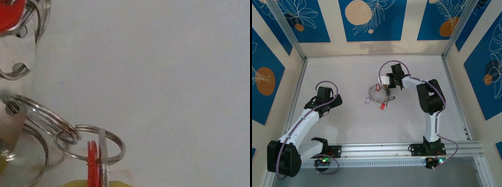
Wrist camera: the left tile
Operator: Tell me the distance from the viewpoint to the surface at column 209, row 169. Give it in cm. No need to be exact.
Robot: 16 cm
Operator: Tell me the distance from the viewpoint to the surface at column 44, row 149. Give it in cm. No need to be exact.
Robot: 11 cm
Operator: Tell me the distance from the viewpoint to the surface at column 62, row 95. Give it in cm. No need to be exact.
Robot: 11 cm
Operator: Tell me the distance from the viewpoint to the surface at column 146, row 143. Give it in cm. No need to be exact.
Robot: 14 cm
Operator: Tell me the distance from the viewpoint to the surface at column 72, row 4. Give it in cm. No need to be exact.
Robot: 11 cm
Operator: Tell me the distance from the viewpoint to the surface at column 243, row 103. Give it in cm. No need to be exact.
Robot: 18 cm
